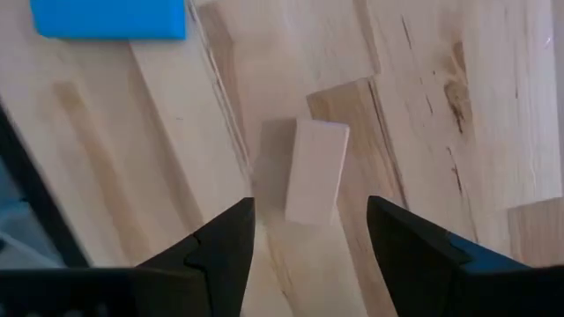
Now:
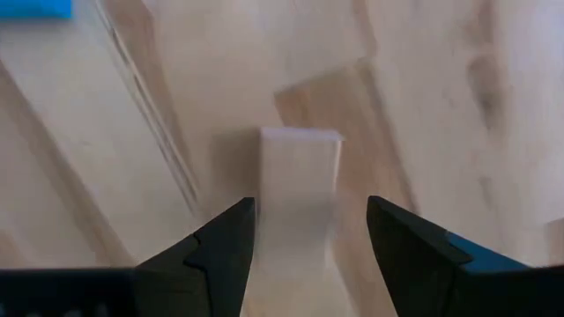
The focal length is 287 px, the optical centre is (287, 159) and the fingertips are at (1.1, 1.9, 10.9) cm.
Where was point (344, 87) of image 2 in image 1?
[355, 94]
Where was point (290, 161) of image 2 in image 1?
[314, 142]
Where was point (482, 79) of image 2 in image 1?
[454, 96]
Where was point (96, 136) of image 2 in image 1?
[186, 116]
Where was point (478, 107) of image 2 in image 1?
[451, 116]
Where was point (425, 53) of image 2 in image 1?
[413, 75]
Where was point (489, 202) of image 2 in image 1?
[460, 189]
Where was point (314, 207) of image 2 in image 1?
[327, 176]
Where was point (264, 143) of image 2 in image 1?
[297, 129]
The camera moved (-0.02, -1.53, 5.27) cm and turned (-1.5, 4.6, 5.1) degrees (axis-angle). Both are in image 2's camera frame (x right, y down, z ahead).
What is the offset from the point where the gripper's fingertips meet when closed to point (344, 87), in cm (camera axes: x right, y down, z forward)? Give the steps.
Same point in image 1: (355, 94)
Lens distortion: small
Without the rotation = (355, 94) rotated by (1.5, -4.6, -5.1) degrees = (325, 82)
Disparity in x = 325 - 344 = -19 px
Pixels from centre = 325 - 287 = 38 px
Depth = (focal length * move right - pixels from centre * move ahead) / disparity = (287 * (-0.02) - 38 * 5.27) / (-19) = (-5.74 - 200.26) / (-19) = -206 / (-19) = 10.8 cm
Right of the camera = (x - centre x) * depth / focal length = (344 - 287) * 10.8 / 287 = 2.1 cm
Down from the camera = (y - centre y) * depth / focal length = (87 - 159) * 10.8 / 287 = -2.7 cm
From the fingertips = (right, down, depth) - fingertips = (2.1, -2.7, 10.8) - (1.1, 1.9, 10.9) = (1.0, -4.6, -0.1) cm
Between the fingers? no
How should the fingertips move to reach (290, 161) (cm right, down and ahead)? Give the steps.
Same point in image 1: (314, 142)
Lens distortion: small
Without the rotation = (314, 142) rotated by (1.5, -4.6, -5.1) degrees = (289, 133)
Disparity in y = 133 - 161 = -28 px
Pixels from centre = 133 - 159 = -26 px
Depth = (focal length * move down - pixels from centre * move ahead) / disparity = (287 * (-1.53) - (-26) * 5.27) / (-28) = (-439.11 - (-137.02)) / (-28) = -302.09 / (-28) = 10.8 cm
Right of the camera = (x - centre x) * depth / focal length = (290 - 287) * 10.8 / 287 = 0.1 cm
Down from the camera = (y - centre y) * depth / focal length = (161 - 159) * 10.8 / 287 = 0.1 cm
From the fingertips = (right, down, depth) - fingertips = (0.1, 0.1, 10.8) - (1.1, 1.9, 10.9) = (-1.0, -1.8, -0.1) cm
Between the fingers? maybe
